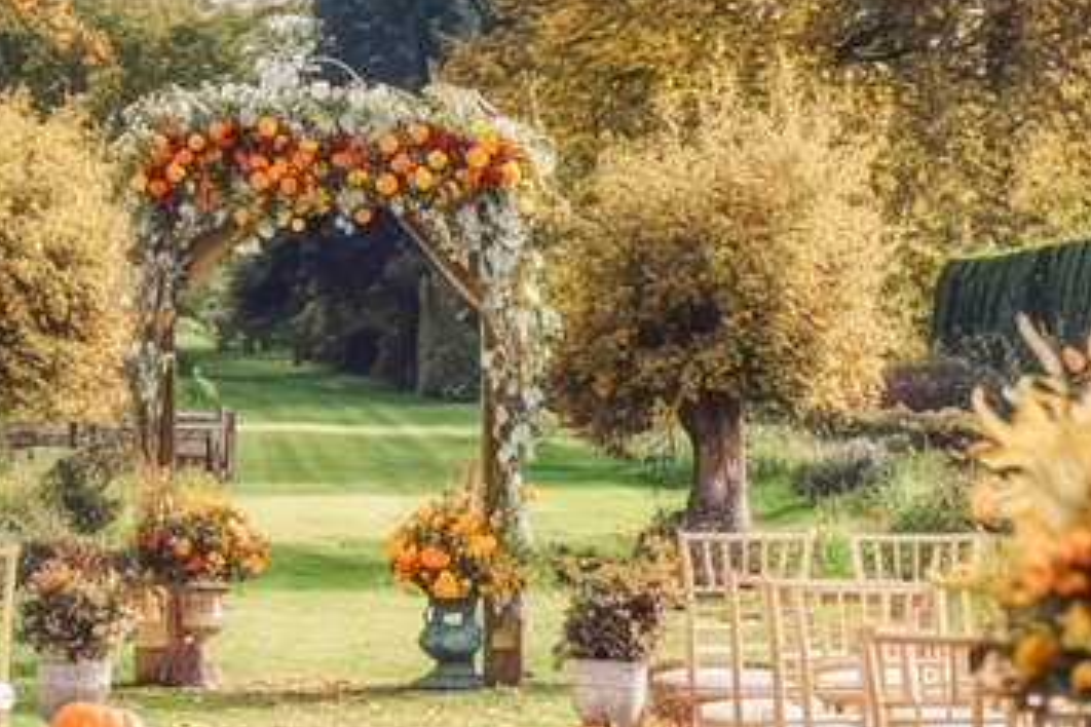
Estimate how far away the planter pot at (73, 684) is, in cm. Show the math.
Opposite edges: (34, 687), (111, 687)
Actual size ~ 36.6 cm
Size in the image = 111 - 34 = 77 px
Focal length ~ 2710 px
Depth = focal length * actual size / size in the image = 2710 * 36.6 / 77 = 1288.1 cm
